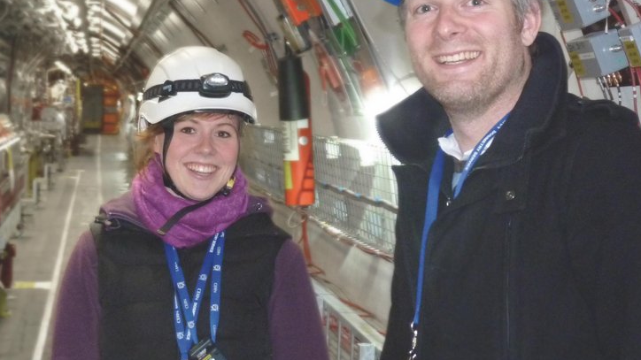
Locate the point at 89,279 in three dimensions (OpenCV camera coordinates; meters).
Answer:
(-0.46, 0.20, 1.88)

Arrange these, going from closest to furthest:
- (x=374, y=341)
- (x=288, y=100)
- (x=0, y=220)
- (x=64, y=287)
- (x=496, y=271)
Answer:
1. (x=496, y=271)
2. (x=64, y=287)
3. (x=374, y=341)
4. (x=288, y=100)
5. (x=0, y=220)

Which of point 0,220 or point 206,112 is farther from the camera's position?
point 0,220

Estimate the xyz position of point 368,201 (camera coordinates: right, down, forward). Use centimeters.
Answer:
(23, 10, 464)

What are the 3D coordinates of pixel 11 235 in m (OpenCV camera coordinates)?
(-2.68, 0.48, 8.11)

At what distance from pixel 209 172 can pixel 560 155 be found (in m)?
0.88

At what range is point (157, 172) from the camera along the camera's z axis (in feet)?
6.71

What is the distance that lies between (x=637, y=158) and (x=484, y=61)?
1.03 ft

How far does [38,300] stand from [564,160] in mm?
7324

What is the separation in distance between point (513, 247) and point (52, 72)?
86.8 feet

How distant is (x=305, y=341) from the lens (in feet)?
6.46

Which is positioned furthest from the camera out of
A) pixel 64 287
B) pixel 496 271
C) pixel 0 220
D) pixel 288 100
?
pixel 0 220

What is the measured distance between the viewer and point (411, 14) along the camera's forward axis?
1.64 m

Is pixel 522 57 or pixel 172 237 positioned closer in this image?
pixel 522 57

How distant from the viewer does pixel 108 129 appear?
112 ft

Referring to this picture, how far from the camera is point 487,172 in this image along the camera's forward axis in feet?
4.76

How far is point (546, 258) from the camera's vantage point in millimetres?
1349

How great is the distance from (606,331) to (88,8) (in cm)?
1203

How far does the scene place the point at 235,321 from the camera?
1.95 m

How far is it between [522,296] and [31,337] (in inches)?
243

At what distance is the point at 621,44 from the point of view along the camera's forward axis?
2.25 metres

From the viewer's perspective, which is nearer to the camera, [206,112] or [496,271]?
[496,271]

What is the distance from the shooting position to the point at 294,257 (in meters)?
2.02
